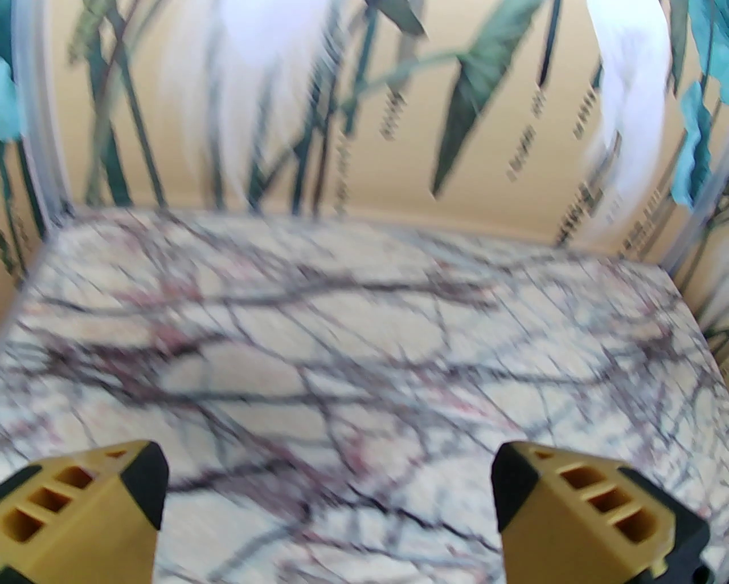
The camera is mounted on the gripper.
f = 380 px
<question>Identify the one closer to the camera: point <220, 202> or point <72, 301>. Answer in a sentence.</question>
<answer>The nearer one is point <72, 301>.</answer>
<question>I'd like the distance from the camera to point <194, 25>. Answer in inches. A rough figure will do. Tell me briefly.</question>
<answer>12 in.</answer>
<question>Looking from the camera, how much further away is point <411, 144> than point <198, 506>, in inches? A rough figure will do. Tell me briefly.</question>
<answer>8 in farther.</answer>
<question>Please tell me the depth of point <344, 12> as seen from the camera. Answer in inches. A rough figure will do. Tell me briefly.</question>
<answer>Maybe 12 in.</answer>
